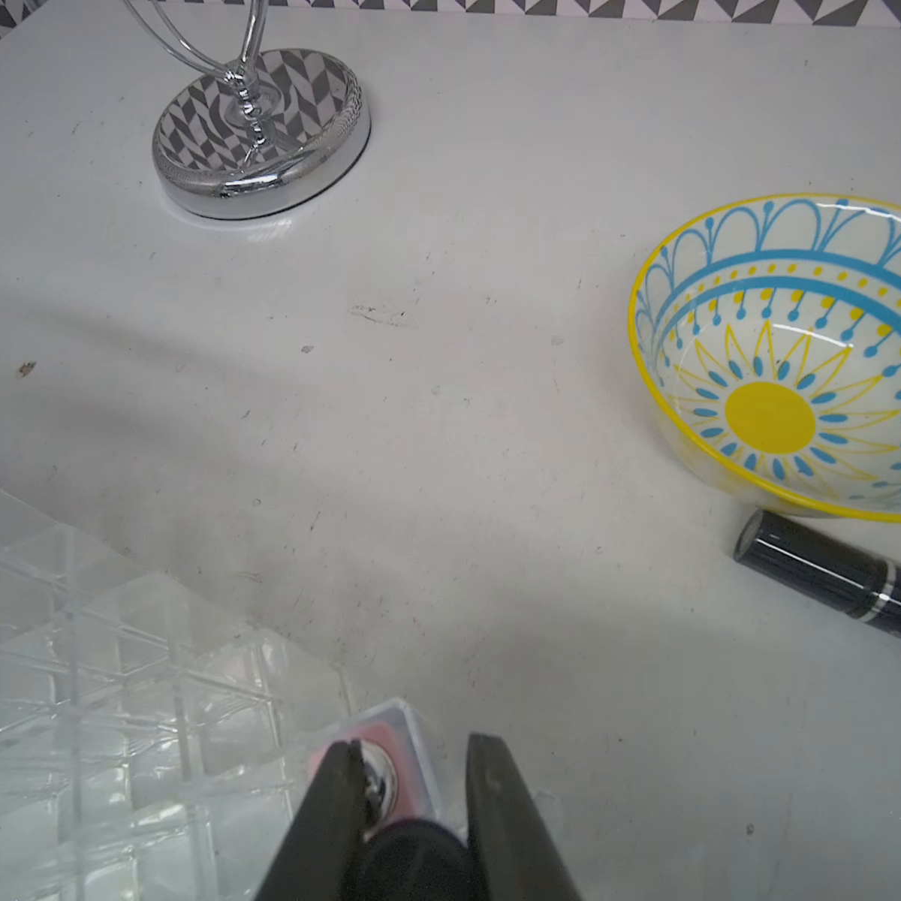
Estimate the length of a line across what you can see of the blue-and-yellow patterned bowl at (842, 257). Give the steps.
Real size ≈ 10.5 cm
Opposite edges: (847, 197), (847, 516)
Apparent size = 516 - 197 = 319 px
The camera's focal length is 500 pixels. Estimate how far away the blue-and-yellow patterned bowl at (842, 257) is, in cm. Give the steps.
Distance from the camera = focal length × real size / apparent size = 500 × 10.5 / 319 = 16.5 cm
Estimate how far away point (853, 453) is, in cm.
18.1
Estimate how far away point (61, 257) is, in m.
0.319
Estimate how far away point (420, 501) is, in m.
0.210
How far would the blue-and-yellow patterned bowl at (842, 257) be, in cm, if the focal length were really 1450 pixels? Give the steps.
Distance from the camera = focal length × real size / apparent size = 1450 × 10.5 / 319 = 47.7 cm
